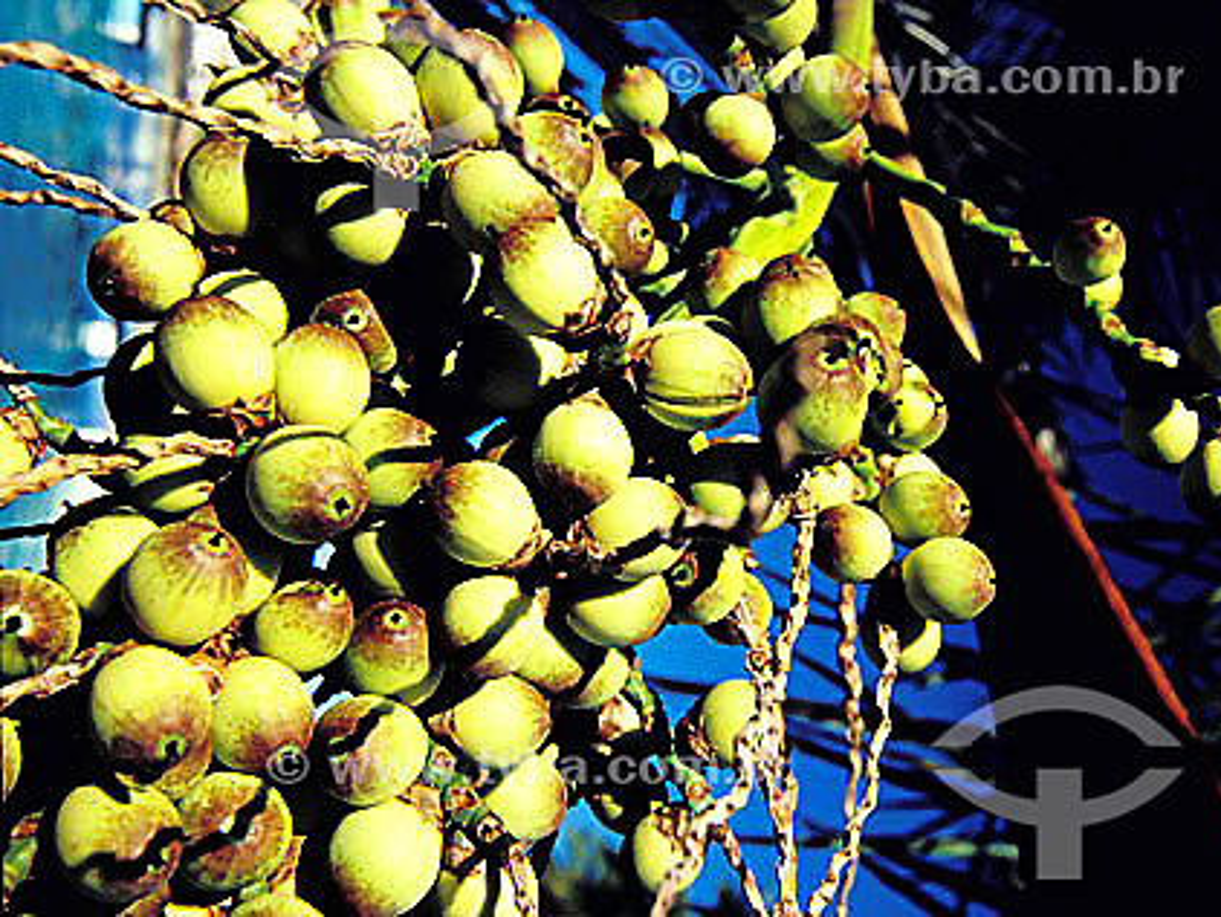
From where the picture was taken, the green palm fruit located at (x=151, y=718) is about 34.7 cm away.
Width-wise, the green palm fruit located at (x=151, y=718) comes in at 2.4 cm.
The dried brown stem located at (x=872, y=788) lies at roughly 38.2 cm from the camera.
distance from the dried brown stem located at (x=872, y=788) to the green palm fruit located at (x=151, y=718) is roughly 15.0 cm
